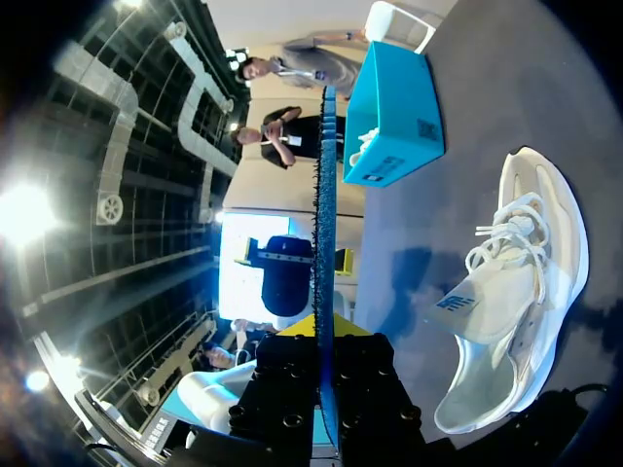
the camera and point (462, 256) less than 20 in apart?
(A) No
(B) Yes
B
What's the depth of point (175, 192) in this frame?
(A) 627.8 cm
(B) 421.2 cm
B
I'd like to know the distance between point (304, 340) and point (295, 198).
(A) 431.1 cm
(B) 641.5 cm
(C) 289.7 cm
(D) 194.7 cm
D
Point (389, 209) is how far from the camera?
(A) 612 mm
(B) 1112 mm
A
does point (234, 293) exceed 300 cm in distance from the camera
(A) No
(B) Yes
A
